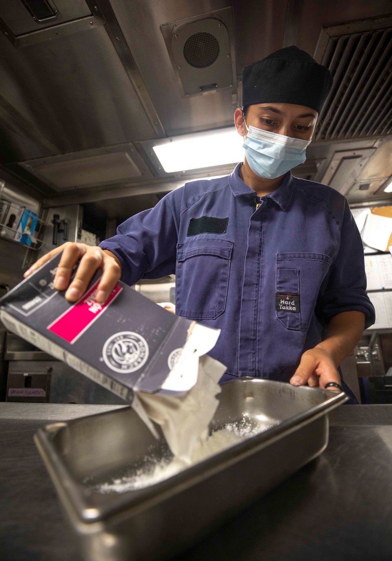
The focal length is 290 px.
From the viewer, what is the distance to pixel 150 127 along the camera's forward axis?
1938 mm

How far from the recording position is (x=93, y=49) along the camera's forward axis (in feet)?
4.78

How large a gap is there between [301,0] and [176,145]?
103 cm

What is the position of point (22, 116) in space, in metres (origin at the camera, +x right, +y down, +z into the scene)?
(-1.11, -1.04, 1.84)

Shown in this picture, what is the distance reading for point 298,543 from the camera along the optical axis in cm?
34

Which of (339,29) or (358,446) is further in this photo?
(339,29)

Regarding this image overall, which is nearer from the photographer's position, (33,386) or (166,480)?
(166,480)

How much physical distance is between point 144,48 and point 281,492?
1862 mm

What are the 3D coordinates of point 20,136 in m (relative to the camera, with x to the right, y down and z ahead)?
(-1.20, -0.99, 1.98)

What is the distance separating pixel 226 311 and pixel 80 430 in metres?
0.57

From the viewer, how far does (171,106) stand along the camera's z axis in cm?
180

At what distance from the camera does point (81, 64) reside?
5.00 feet

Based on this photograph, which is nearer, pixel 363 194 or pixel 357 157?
pixel 357 157

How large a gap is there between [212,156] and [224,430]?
2.01 metres

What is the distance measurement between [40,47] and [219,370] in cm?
182

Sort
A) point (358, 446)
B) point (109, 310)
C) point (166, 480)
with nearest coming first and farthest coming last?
point (166, 480) → point (109, 310) → point (358, 446)

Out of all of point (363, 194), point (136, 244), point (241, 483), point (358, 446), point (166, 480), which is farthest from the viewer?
point (363, 194)

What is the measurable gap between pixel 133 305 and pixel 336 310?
2.54 feet

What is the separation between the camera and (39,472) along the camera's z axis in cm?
54

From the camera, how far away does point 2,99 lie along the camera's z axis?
5.60 ft

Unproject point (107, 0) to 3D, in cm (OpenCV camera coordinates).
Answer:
(-39, -122, 126)

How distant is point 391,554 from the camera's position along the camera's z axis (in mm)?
320

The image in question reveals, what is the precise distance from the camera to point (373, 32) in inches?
54.4
